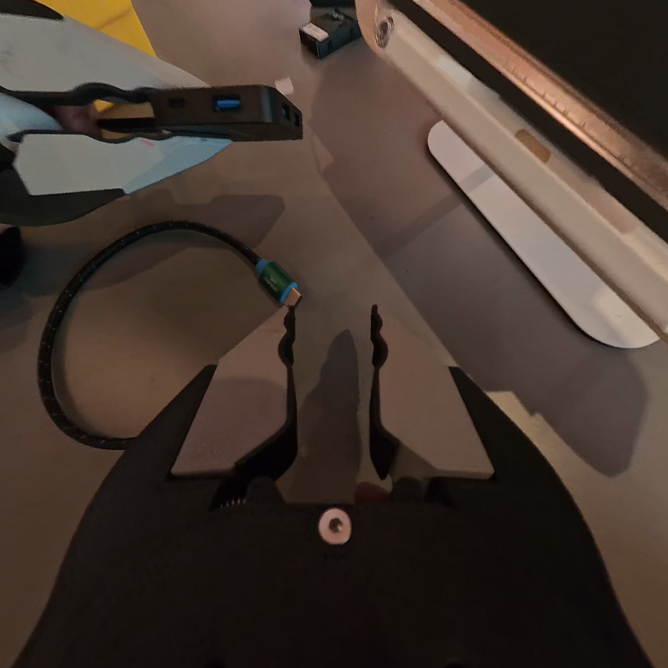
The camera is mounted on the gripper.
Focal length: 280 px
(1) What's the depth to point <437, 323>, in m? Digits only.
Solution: 0.190
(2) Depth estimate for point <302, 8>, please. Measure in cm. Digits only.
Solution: 31.6
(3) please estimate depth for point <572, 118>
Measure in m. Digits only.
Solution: 0.108
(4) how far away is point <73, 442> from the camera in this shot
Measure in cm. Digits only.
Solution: 18.2
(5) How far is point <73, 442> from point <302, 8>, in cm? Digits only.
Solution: 47.7
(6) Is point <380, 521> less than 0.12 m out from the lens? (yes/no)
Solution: Yes.
